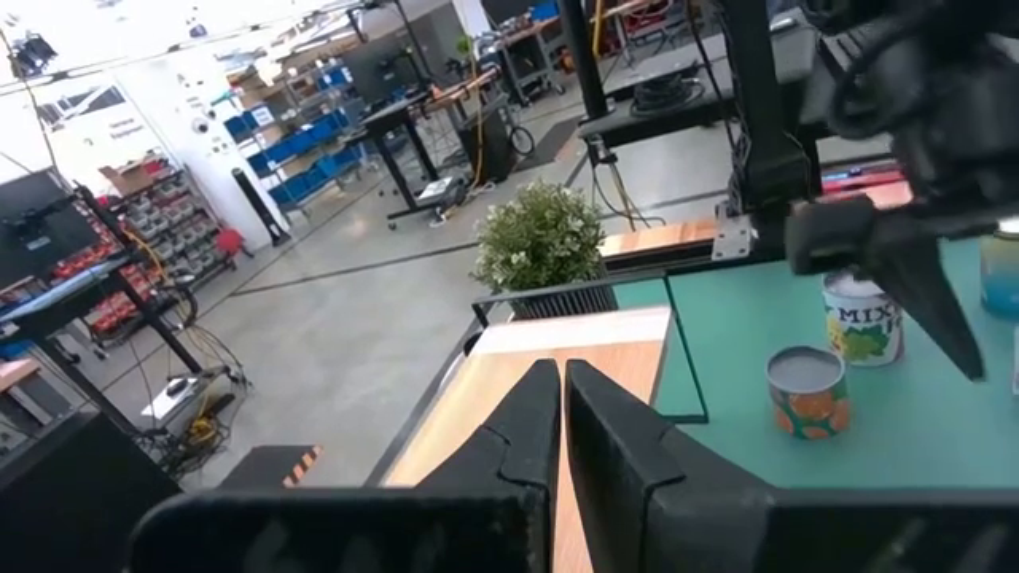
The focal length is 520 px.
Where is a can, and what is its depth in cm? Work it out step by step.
Position in the image: (804, 366)
Opposite edges: (803, 347), (814, 437)
Apparent span = √((814 - 803)² + (437 - 347)²) = 91 px
Physical span ≈ 8.0 cm
Distance from the camera = focal length · physical span / apparent span = 520 · 8.0 / 91 = 45.7 cm
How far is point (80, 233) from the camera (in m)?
2.692
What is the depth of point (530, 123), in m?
5.356
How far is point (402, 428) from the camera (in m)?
2.152
